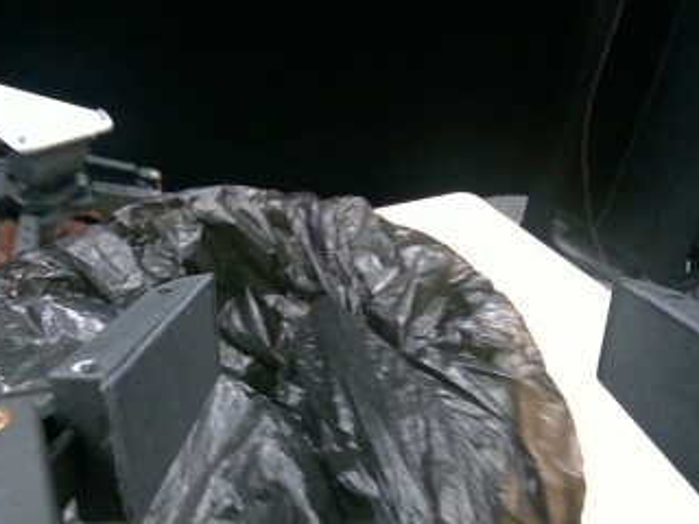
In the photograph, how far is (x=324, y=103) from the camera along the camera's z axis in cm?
122.1

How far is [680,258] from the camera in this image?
1.506 m

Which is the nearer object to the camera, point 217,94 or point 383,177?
point 217,94

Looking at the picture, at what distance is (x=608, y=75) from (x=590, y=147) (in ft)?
0.738

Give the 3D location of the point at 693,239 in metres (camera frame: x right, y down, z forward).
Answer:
(1.083, -0.072, 1.456)

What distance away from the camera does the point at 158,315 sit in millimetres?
78

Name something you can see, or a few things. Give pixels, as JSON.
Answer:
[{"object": "bag", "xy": [337, 361]}]

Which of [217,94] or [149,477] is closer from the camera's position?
[149,477]

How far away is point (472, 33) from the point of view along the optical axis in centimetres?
129.3

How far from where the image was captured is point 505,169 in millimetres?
1624

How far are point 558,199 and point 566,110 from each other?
312 millimetres

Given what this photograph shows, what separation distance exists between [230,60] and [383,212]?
0.639m

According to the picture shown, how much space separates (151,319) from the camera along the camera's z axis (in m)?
0.077

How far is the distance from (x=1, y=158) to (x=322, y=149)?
102.2 cm

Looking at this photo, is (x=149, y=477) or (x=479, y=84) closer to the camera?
(x=149, y=477)

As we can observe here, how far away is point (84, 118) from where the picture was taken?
0.320m

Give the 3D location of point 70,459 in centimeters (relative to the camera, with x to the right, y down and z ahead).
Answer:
(-3.6, 2.5, 6.2)

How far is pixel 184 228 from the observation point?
10.37 inches
